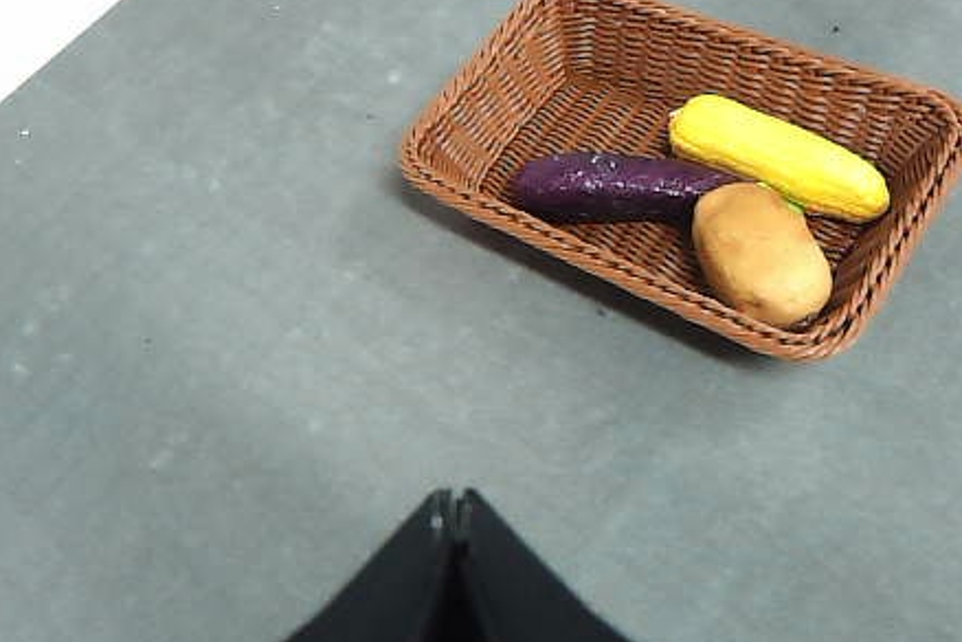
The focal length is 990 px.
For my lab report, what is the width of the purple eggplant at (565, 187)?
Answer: 3.9 centimetres.
